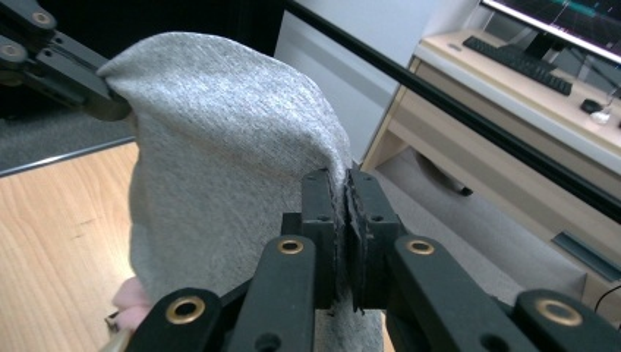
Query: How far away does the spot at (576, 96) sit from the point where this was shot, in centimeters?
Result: The spot at (576, 96) sits about 119.2 centimeters away.
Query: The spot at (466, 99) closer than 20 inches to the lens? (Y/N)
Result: N
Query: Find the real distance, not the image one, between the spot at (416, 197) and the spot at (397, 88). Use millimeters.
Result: 612 millimeters or so.
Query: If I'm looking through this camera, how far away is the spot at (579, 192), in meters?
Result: That's 0.775 meters.
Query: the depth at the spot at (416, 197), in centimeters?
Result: It's roughly 167.7 centimeters from the lens.
